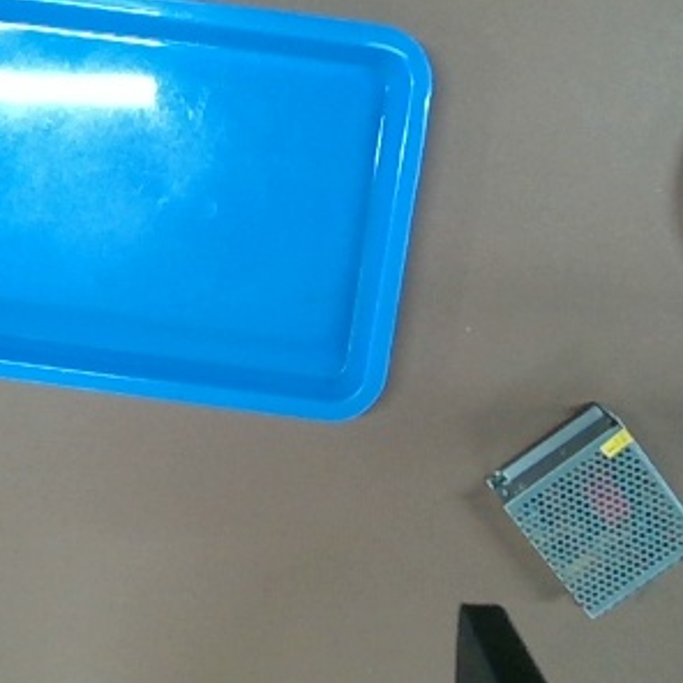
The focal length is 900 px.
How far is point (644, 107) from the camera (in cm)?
60.6
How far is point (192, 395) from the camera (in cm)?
62.0
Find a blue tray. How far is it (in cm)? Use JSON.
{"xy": [162, 199], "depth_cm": 62.2}
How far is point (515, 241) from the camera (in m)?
0.62
